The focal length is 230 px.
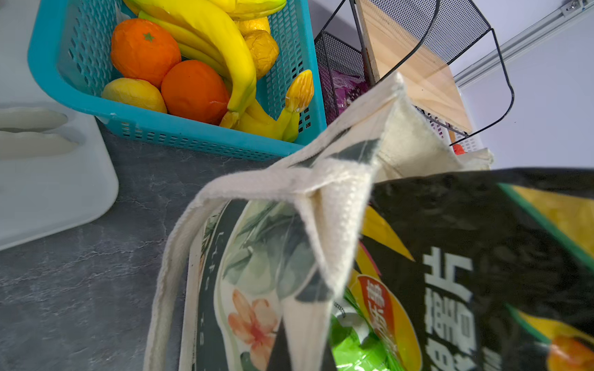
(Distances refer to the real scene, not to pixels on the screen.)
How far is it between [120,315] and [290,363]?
23.6cm

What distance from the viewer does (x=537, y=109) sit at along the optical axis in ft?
2.05

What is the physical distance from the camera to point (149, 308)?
0.756 feet

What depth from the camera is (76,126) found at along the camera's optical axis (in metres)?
0.23

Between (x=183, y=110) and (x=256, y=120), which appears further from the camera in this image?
(x=256, y=120)

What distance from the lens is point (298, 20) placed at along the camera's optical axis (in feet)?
1.21

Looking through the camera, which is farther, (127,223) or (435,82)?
(435,82)

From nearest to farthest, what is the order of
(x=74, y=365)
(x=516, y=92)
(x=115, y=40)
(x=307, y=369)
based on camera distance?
1. (x=307, y=369)
2. (x=74, y=365)
3. (x=115, y=40)
4. (x=516, y=92)

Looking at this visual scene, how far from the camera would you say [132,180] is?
25.6 centimetres

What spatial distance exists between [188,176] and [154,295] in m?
0.13

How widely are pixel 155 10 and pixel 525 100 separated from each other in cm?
87.4

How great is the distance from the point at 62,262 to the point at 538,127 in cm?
96.7

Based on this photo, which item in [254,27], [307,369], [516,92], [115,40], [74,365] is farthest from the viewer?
[516,92]

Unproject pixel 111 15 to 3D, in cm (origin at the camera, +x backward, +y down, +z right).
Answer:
(-26.1, -17.7, -20.7)

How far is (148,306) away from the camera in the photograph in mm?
231

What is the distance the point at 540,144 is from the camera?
0.61 metres

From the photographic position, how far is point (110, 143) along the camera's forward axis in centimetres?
25.5

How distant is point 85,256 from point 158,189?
87 mm

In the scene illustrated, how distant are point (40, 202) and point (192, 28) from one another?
0.713 ft

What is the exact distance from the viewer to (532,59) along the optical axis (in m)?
0.64

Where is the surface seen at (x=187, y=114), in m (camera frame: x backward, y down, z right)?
(-0.258, -0.073, -0.121)

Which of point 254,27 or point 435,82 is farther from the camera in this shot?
point 435,82

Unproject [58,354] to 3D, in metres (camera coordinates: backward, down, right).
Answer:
(-0.189, 0.131, -0.197)
